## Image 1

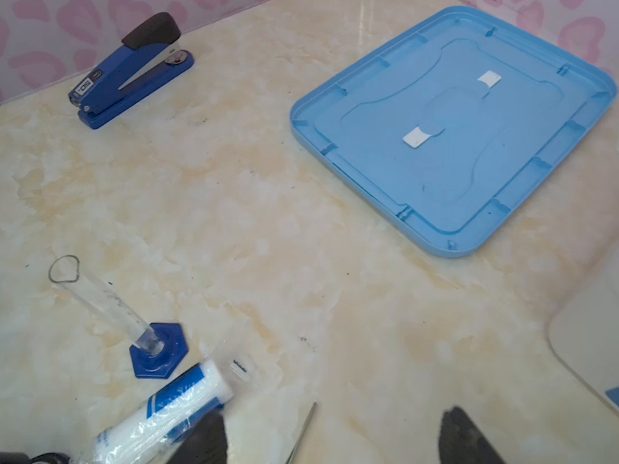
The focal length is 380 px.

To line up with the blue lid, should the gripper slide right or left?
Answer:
right
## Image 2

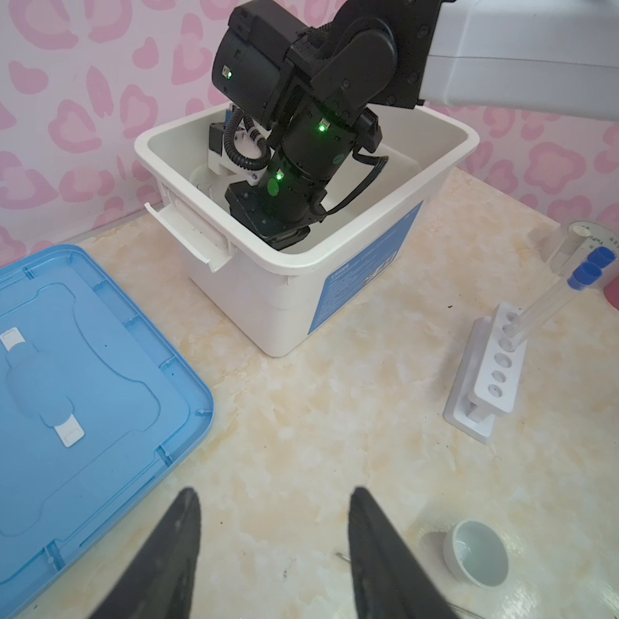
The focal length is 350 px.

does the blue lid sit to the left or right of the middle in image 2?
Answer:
left
